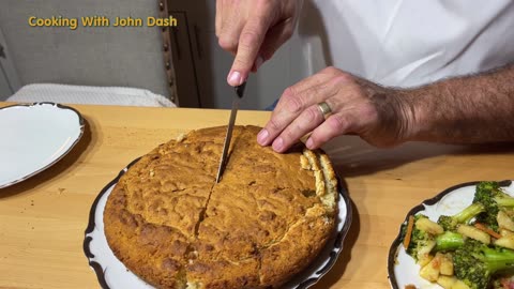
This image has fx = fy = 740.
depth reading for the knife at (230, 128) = 90.3cm
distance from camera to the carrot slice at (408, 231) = 81.3cm
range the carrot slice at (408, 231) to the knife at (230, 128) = 24.7cm
